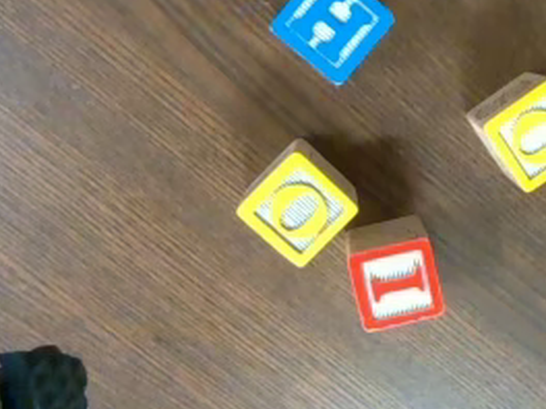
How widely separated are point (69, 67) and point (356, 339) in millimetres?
150

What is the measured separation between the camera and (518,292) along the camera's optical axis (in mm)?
266

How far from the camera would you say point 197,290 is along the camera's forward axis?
0.907 feet

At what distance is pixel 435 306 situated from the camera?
23.8cm

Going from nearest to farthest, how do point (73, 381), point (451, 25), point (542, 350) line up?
point (73, 381)
point (451, 25)
point (542, 350)

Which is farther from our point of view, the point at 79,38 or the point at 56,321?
the point at 56,321

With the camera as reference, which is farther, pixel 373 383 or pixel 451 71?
pixel 373 383

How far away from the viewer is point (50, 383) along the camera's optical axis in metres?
0.094

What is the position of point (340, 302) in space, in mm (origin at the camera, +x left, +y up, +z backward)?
(-28, -39, -273)

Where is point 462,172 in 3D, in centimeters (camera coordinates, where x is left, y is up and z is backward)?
(-7.4, 1.2, -25.5)

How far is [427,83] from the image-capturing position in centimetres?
24.8

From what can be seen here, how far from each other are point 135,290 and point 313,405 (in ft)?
0.278

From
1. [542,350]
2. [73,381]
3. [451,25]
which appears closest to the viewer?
[73,381]

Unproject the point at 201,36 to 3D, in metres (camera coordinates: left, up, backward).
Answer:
(0.025, 0.062, -0.252)

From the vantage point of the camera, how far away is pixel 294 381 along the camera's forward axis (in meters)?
0.283

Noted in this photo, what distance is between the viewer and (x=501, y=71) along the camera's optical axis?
0.801 ft

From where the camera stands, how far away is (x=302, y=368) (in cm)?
28.1

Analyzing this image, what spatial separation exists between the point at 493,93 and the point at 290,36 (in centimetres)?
8.4

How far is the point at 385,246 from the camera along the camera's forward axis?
0.236 metres

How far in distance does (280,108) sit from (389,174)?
0.049m

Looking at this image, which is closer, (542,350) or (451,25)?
(451,25)

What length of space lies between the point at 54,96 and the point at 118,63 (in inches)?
1.03

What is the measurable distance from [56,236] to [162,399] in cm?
7.7
